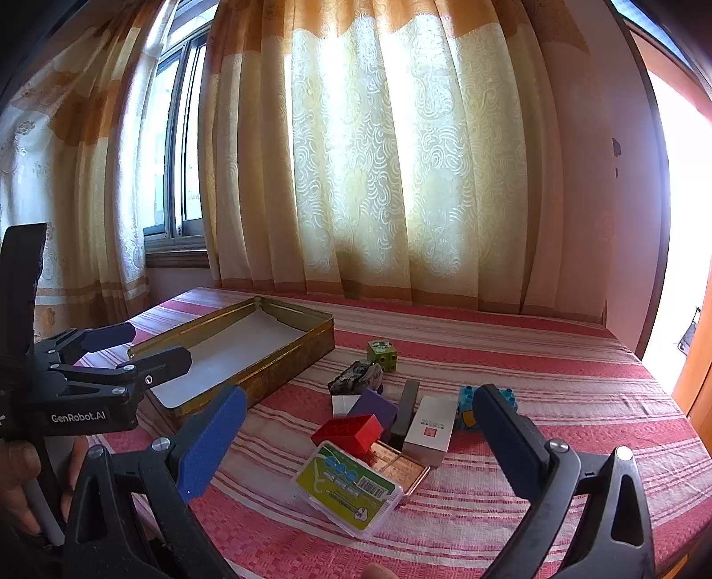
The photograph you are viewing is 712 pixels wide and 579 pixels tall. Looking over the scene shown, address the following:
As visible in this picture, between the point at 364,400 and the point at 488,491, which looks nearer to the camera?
the point at 488,491

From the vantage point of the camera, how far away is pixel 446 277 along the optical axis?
22.37 inches

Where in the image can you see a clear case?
[349,487]

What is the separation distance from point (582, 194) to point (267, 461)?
702 millimetres

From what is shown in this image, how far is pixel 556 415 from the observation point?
256 mm

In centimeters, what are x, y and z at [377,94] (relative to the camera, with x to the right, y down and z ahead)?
(3.6, -43.2, 43.2)

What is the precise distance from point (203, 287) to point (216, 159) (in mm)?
386

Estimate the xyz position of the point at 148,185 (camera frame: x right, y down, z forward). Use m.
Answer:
(-0.851, -0.488, 0.780)

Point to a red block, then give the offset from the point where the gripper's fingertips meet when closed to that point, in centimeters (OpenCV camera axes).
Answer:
[349,432], offset (-0.9, 6.6, 7.8)

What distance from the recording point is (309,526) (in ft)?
0.522

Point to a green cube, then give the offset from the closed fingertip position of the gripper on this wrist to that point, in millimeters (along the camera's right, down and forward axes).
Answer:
(382,353), offset (30, 26, 231)

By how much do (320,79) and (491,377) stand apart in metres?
0.692

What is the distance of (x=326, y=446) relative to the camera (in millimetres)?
198

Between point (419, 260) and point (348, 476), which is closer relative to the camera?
point (348, 476)

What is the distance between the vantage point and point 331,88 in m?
0.480

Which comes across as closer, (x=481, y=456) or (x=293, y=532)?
(x=293, y=532)

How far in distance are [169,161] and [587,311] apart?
1.456 metres

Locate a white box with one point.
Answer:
[429,430]

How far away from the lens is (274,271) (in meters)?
0.665

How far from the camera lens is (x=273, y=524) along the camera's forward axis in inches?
6.15

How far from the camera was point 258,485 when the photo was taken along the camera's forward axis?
0.630 feet
